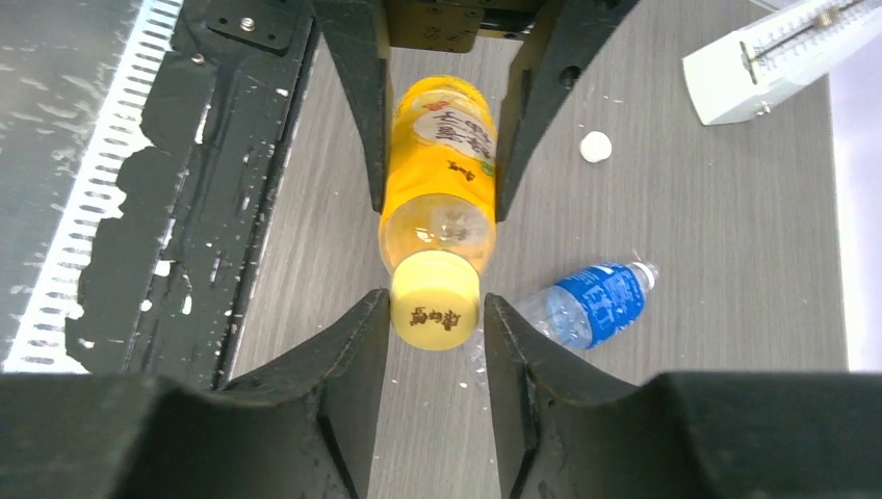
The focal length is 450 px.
1. Which of the image's two halves, left or right, should you print if you want the small white cap at pixel (595, 148) out of the print?
left
2. With the camera's rightward direction counted as positive, is the sideways correction the gripper needs to line up with the small white cap at pixel (595, 148) positive or negative?
positive
